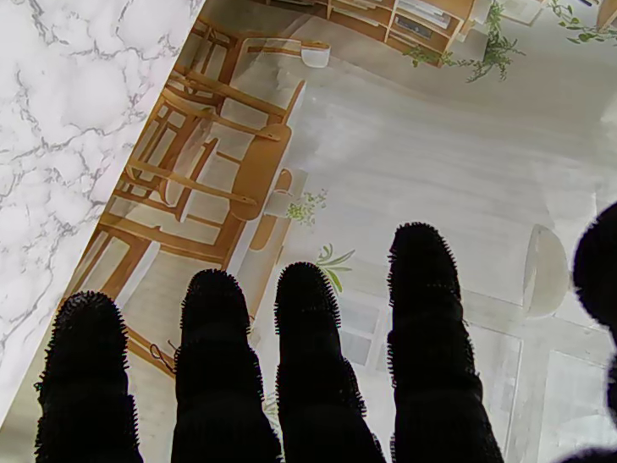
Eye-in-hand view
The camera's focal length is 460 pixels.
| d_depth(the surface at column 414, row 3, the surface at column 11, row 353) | 432 mm |
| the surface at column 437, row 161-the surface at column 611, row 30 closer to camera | The surface at column 437, row 161 |
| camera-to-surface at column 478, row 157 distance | 754 mm |
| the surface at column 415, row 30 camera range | 824 mm |
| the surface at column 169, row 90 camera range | 765 mm |
